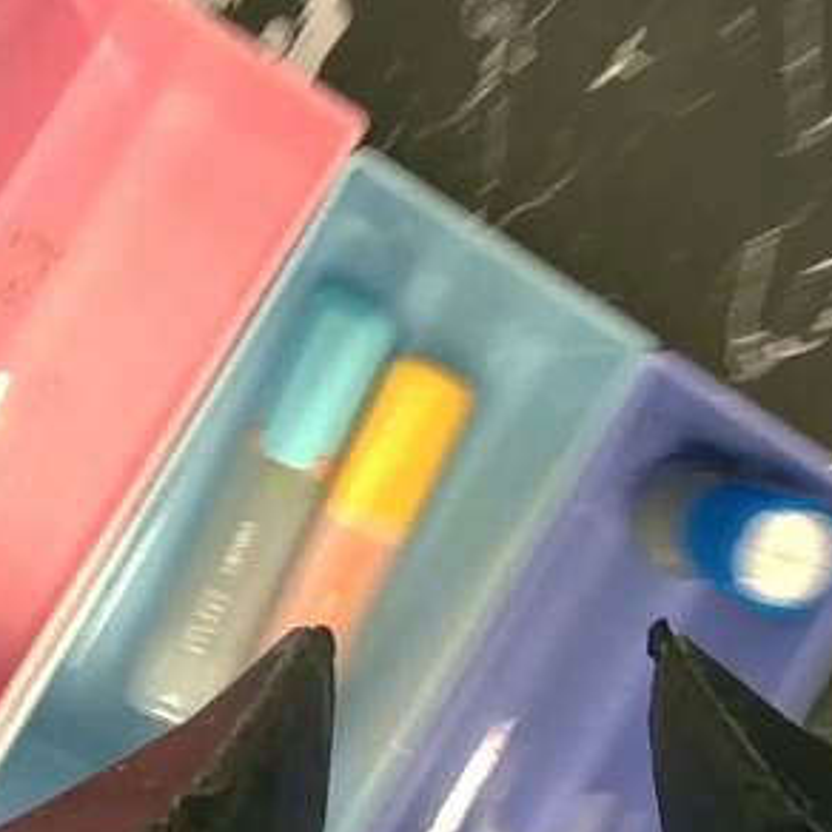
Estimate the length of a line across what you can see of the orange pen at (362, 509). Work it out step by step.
True size ≈ 2.2 cm
Opposite edges: (332, 494), (408, 532)
Apparent size = √((408 - 332)² + (532 - 494)²) = 85 px
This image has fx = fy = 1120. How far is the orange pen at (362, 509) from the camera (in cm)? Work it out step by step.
Depth = focal length · true size / apparent size = 1120 · 2.2 / 85 = 29.0 cm
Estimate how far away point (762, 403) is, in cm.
32.4
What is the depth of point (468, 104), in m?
0.297
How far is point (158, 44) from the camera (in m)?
0.245
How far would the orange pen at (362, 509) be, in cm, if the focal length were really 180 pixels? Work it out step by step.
Depth = focal length · true size / apparent size = 180 · 2.2 / 85 = 4.7 cm
